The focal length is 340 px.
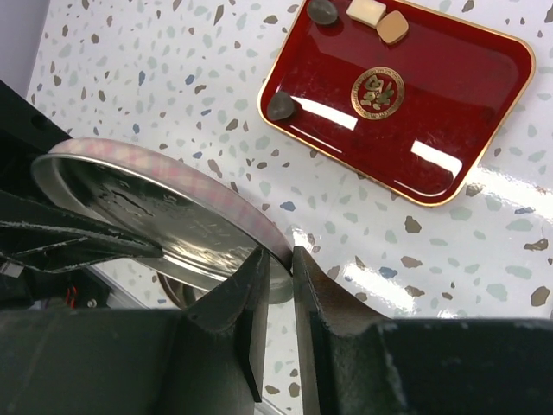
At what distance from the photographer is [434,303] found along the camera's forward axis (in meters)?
0.347

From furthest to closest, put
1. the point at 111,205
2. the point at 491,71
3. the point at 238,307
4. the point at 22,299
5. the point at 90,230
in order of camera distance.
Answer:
1. the point at 22,299
2. the point at 491,71
3. the point at 111,205
4. the point at 90,230
5. the point at 238,307

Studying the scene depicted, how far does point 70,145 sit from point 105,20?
51.3 centimetres

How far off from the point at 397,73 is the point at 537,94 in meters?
0.128

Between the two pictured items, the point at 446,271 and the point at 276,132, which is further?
the point at 276,132

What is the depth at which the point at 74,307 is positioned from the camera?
549 millimetres

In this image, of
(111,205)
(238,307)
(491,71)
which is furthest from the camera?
(491,71)

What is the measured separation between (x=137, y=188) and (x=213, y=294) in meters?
0.093

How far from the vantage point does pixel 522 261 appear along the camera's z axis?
315 millimetres

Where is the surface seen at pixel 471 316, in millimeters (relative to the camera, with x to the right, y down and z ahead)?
(188, 104, 336)

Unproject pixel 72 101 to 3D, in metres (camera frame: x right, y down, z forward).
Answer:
(-0.350, -0.184, 0.557)

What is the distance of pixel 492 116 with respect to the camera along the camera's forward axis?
319 mm

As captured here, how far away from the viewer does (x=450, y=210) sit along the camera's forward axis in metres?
0.338

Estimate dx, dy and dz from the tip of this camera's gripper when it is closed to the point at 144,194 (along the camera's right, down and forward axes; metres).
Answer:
(-0.066, -0.027, 0.016)

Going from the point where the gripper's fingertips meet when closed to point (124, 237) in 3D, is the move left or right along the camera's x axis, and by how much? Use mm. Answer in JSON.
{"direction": "left", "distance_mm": 79}

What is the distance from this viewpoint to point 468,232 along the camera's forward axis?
332 mm

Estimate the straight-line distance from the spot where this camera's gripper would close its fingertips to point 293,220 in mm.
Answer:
257

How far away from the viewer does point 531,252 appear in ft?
1.023

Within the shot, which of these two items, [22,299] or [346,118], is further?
[22,299]

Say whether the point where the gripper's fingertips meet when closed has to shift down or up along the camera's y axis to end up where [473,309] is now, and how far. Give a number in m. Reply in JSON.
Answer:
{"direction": "down", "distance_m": 0.078}

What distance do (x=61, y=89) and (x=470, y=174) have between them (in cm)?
62.9

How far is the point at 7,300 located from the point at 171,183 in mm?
483

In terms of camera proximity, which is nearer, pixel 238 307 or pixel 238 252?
pixel 238 307

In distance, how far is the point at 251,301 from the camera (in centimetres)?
8.6

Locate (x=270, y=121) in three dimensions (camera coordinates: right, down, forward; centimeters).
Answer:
(-1.6, -10.6, 39.5)

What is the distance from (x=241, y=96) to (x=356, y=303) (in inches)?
15.40

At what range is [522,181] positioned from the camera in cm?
31.3
